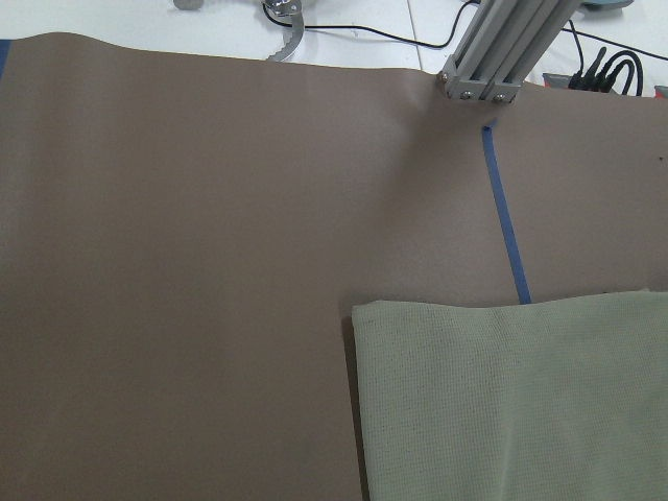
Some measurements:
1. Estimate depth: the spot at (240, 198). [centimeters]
About 36.0 centimeters.
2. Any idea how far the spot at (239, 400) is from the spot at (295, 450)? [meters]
Approximately 0.046 meters.
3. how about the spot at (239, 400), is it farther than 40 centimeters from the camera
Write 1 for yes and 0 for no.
0
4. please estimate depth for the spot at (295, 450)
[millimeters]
I'd say 296 millimeters.
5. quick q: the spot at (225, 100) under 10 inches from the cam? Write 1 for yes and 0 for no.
0
